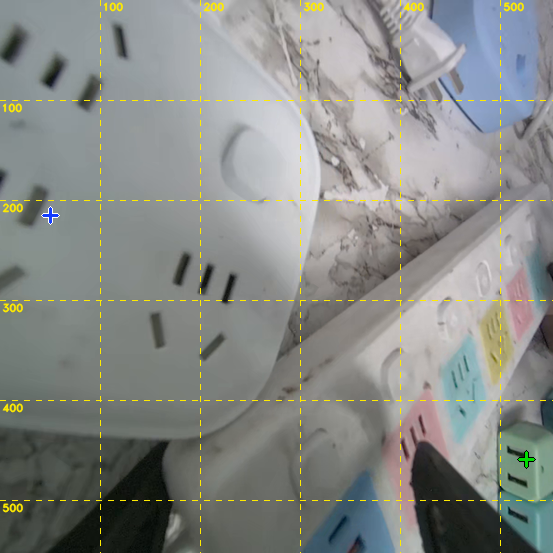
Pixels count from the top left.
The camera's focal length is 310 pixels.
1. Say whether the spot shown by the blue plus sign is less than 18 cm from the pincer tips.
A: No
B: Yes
B
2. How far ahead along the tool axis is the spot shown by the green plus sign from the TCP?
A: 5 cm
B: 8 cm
B
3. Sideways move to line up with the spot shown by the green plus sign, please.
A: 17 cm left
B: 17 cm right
B
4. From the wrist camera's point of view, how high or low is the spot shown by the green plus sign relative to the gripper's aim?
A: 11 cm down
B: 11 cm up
A
